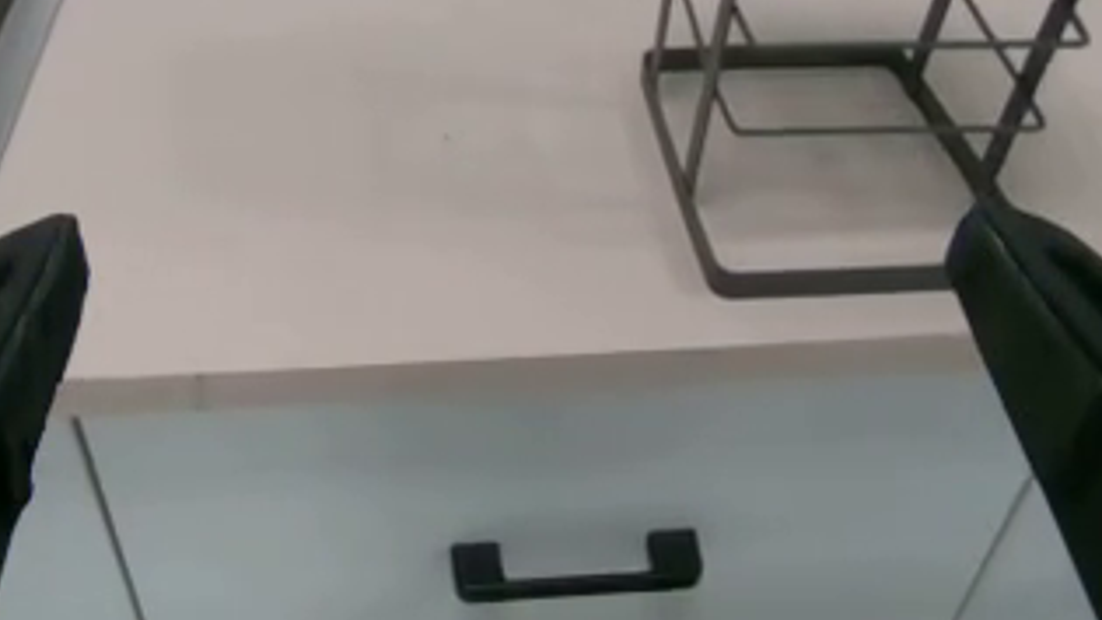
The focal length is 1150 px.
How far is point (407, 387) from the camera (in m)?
0.37
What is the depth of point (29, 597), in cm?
43.0
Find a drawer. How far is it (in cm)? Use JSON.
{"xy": [295, 513], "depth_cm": 41.1}
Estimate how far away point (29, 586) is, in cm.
42.5
